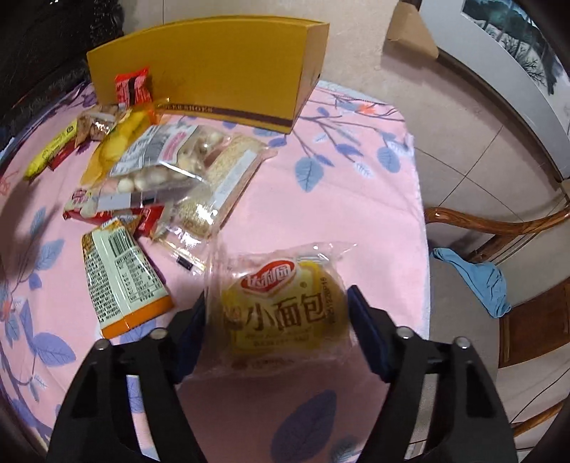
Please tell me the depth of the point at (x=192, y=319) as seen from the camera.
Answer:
approximately 8.4 centimeters
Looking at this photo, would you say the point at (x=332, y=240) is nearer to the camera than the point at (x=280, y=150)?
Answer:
yes
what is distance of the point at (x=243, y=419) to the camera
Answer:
approximately 8.8 centimeters
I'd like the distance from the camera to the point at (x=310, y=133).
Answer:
approximately 22.3 centimeters
